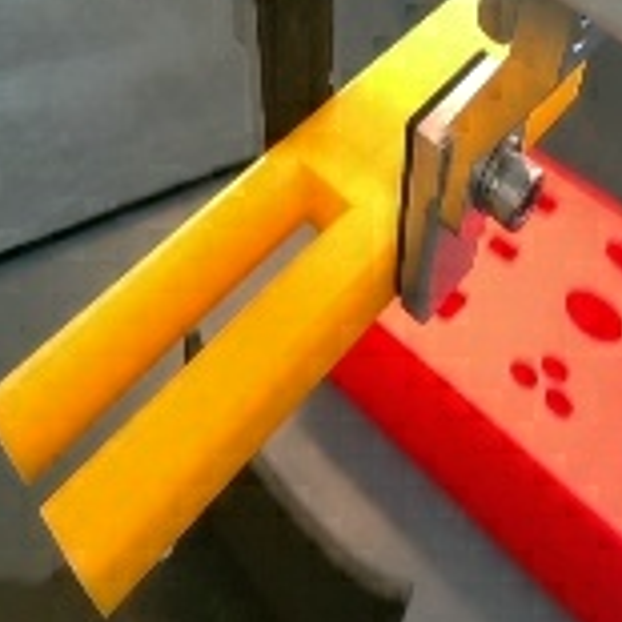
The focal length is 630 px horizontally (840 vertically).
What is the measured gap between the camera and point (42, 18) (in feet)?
1.354

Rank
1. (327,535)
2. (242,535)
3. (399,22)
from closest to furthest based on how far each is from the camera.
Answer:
(327,535)
(242,535)
(399,22)

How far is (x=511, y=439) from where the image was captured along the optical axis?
0.958ft

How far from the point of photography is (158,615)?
25.9 cm

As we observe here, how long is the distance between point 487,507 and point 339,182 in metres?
0.218

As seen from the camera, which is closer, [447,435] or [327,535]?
[327,535]

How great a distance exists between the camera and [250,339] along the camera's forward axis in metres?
0.118

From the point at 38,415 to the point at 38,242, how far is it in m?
0.314

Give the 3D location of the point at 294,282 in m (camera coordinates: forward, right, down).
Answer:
(0.125, -0.003, -0.004)

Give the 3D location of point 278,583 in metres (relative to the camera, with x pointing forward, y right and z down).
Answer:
(0.258, -0.013, 0.085)

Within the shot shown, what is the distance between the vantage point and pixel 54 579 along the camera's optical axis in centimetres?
26.1

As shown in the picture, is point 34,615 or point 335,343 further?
point 34,615

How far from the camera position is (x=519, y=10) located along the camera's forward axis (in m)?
0.104

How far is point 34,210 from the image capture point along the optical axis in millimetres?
392

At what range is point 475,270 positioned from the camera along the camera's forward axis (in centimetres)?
37.1

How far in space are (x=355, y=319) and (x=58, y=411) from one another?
5.7 cm

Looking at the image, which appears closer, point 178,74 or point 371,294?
point 371,294

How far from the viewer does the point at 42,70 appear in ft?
1.337

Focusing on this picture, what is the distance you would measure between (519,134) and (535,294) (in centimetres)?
26.9

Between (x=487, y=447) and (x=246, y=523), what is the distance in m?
0.121

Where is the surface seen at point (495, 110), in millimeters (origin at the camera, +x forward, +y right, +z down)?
(109, 32, -26)

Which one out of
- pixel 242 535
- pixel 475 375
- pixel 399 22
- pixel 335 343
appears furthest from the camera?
pixel 399 22

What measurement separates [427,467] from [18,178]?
0.279 meters
